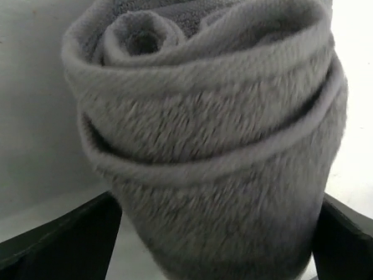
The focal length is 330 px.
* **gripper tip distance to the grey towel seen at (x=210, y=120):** 75 mm
